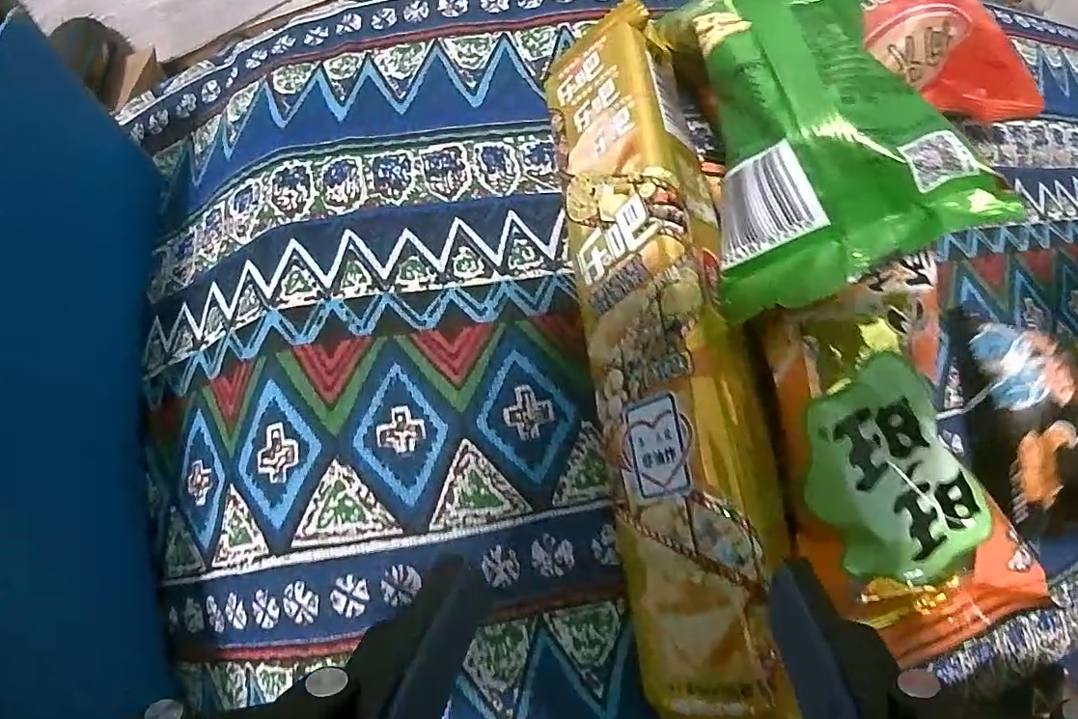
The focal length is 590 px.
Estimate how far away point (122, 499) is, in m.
0.14
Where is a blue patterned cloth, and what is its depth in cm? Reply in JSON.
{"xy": [369, 391], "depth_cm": 15.4}
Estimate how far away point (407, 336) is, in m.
0.16
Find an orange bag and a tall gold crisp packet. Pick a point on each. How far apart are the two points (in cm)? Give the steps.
Orange bag: at (925, 25), depth ~ 15.0 cm
Tall gold crisp packet: at (684, 434), depth ~ 13.5 cm
Difference in the image plane ~ 16.3 cm
Depth difference = 15.0 - 13.5 = 1.5 cm
Distance = sqrt(difference in the image plane**2 + depth difference**2) = sqrt(16.3**2 + 1.5**2) = 16.4 cm
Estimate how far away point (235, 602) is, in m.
0.14
